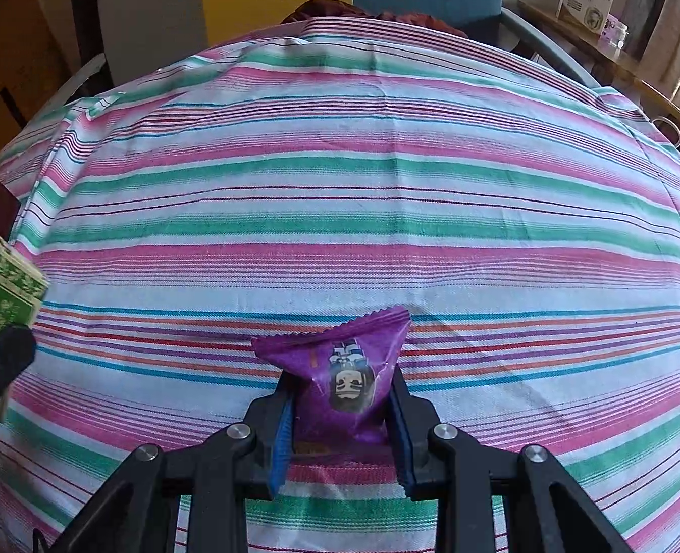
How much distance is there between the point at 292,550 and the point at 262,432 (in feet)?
0.21

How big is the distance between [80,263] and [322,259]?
160 millimetres

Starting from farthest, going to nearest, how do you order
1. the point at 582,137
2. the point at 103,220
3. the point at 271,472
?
the point at 582,137, the point at 103,220, the point at 271,472

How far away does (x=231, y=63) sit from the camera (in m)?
0.23

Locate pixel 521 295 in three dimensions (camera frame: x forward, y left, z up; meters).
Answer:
(0.137, -0.091, -0.009)

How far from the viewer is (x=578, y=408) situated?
0.11 m

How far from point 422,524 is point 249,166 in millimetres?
208

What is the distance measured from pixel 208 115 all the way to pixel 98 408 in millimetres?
220

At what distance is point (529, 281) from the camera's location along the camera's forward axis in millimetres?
140

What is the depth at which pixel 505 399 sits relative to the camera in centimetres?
11.3

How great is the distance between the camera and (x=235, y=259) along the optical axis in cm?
14.8

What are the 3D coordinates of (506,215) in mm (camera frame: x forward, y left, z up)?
(160, -97, 36)

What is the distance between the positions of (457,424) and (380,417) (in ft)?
0.14

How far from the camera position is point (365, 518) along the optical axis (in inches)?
3.64

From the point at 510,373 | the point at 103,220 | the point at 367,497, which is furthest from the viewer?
the point at 103,220

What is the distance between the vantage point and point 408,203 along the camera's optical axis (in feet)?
0.54

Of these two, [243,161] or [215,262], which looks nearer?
[215,262]

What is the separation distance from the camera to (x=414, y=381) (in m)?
0.12

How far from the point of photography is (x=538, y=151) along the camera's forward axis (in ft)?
0.62

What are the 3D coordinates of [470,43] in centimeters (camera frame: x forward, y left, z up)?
(25.4, -14.6, 26.4)

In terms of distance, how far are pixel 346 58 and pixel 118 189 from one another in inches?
8.55

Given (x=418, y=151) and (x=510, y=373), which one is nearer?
(x=510, y=373)
